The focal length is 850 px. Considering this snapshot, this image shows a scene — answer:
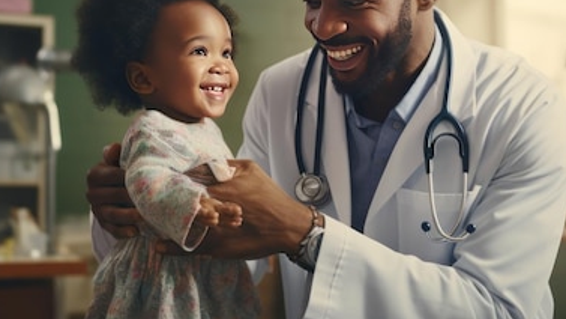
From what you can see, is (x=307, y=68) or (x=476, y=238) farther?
(x=307, y=68)

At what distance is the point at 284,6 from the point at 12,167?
1711mm

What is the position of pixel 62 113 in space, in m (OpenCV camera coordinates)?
(-1.09, -0.23, 4.16)

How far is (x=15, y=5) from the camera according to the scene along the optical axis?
3809mm

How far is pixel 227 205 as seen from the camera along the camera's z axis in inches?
39.6

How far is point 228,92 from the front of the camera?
3.86 ft

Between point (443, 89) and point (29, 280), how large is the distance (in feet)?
6.17

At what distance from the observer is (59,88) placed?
4135mm

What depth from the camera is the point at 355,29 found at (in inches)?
48.5

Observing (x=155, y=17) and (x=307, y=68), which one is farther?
(x=307, y=68)

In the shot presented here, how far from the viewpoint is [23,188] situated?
399cm

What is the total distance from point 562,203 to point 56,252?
96.1 inches

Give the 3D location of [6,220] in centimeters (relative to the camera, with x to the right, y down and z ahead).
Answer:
(-128, 28, 393)

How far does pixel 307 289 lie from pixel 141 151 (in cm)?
32

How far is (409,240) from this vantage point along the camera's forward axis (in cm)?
129

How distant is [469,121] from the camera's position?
4.27 feet

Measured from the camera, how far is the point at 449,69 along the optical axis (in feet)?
4.42

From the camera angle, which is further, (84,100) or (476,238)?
(84,100)

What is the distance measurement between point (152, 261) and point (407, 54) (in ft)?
1.80

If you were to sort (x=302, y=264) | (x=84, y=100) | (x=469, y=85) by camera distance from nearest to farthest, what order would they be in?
(x=302, y=264)
(x=469, y=85)
(x=84, y=100)

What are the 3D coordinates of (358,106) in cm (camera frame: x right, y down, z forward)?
(13, -9, 143)

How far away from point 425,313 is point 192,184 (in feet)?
1.20

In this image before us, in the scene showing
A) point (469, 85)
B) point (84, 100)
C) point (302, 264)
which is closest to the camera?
point (302, 264)
